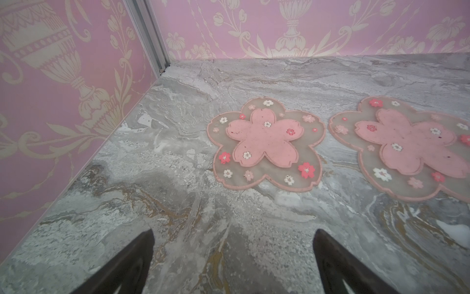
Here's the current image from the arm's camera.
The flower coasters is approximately 0.126 m in width.
